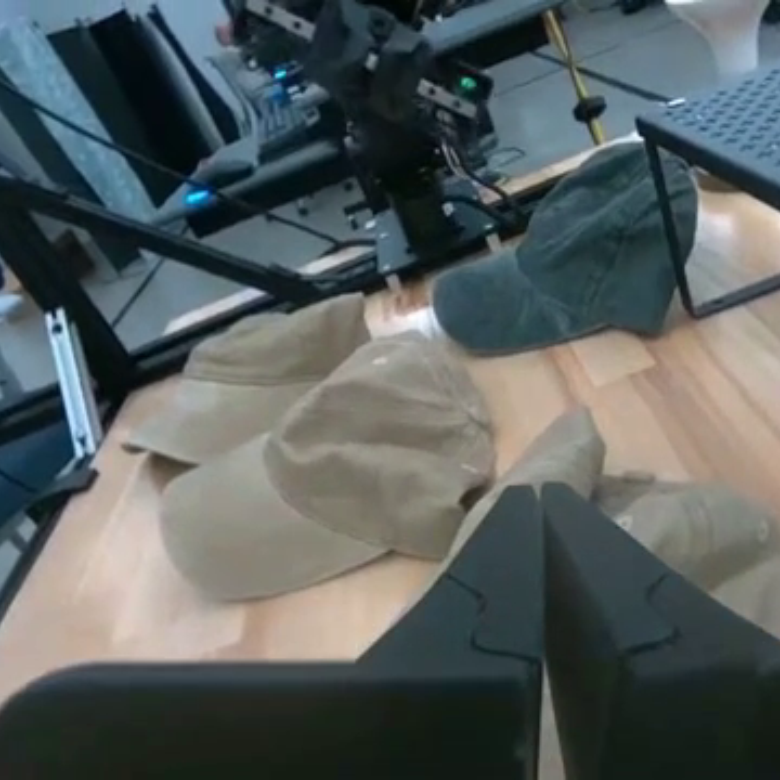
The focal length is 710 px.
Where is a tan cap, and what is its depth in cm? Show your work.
Location: (700, 527)
Edge pixels: (658, 492), (749, 565)
Apparent size = √((749 - 658)² + (565 - 492)²) = 117 px
Real size ≈ 4.6 cm
Distance = focal length × real size / apparent size = 710 × 4.6 / 117 = 27.9 cm
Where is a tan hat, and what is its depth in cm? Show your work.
Location: (252, 369)
Edge pixels: (127, 443), (362, 318)
Apparent size = √((362 - 127)² + (443 - 318)²) = 266 px
Real size ≈ 20.2 cm
Distance = focal length × real size / apparent size = 710 × 20.2 / 266 = 53.9 cm
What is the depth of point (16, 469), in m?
0.82
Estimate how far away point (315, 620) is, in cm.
36.7
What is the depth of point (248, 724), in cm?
3.5
